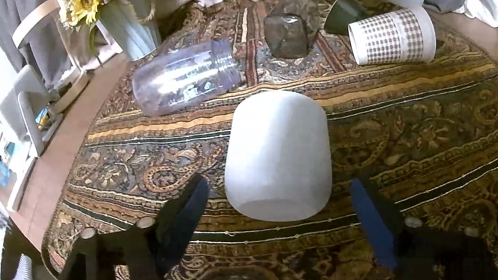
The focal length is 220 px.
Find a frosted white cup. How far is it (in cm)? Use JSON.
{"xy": [278, 155], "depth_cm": 11.6}
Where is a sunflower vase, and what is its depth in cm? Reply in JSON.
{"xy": [127, 20], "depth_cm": 37.2}
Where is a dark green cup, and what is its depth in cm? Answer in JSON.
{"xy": [342, 13], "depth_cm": 28.1}
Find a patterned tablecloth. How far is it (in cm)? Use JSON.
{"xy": [427, 126], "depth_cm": 17.4}
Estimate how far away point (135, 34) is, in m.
0.406
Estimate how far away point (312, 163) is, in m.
0.119
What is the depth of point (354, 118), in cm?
20.0
